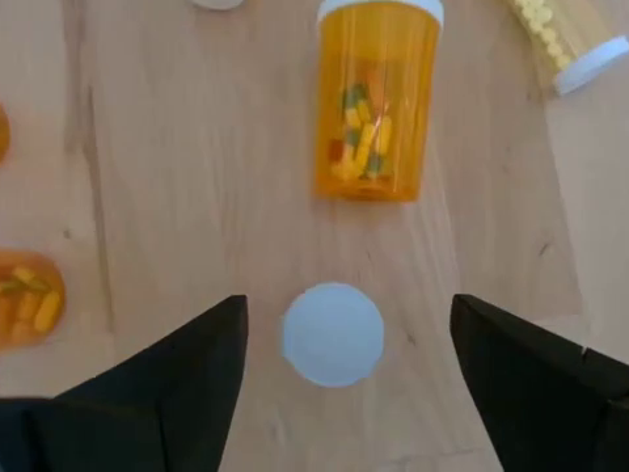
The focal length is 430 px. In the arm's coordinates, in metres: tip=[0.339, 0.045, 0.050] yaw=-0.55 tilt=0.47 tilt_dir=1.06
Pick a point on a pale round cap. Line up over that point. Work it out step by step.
Pale round cap: pixel (332, 333)
Where the gripper would land: (348, 311)
Error right in the picture ≈ -0.004 m
Error up in the picture ≈ -0.006 m
Picture right, in the arm's axes = (cos(yaw), sin(yaw)) = (cos(-0.55), sin(-0.55)) = (0.853, -0.523)
Picture up, in the arm's axes = (-sin(yaw), cos(yaw)) = (0.523, 0.853)
Move = error right × picture right + error up × picture up = -0.004 × (0.853, -0.523) + (-0.006) × (0.523, 0.853) = (-0.007, -0.003) m
Target = tip + move = (0.339, 0.045) + (-0.007, -0.003) = (0.332, 0.042) m
Distance to move = √((-0.007)² + (-0.003)²) = 0.008 m
Already lined up (within 0.02 m)? 0.008 < 0.02, so yes
